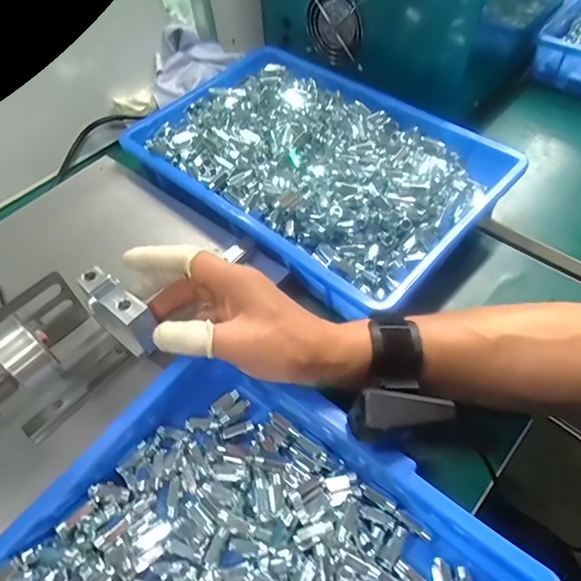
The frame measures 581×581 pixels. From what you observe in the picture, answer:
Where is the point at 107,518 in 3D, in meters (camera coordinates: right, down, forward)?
(-0.127, 0.158, 0.322)

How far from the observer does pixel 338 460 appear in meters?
0.347

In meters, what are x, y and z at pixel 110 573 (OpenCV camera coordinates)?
(-0.116, 0.183, 0.299)

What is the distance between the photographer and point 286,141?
478 millimetres

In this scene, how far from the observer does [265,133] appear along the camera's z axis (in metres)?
0.477

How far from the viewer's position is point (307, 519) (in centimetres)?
31.4

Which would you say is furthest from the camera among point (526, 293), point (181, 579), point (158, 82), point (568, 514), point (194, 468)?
point (568, 514)

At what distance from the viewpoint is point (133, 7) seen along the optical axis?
21.84 inches

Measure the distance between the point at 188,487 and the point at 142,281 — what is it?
15.6 centimetres

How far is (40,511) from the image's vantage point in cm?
31.1

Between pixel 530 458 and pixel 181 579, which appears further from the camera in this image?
pixel 530 458

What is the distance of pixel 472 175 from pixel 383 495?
0.335m

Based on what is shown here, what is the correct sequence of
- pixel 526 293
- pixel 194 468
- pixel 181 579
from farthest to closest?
pixel 526 293 > pixel 194 468 > pixel 181 579

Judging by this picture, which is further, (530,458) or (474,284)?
(530,458)

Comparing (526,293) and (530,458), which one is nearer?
(526,293)

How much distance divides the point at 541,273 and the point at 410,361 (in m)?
0.218

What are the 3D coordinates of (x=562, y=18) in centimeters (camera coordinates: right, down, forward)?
(38.5, -38.5, 65.6)

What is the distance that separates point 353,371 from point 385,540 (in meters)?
0.116

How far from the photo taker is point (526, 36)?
0.608m

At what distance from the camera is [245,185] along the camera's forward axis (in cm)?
45.9

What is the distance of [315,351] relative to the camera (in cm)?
31.2

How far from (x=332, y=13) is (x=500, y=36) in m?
0.233

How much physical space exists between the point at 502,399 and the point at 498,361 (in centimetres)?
3.6
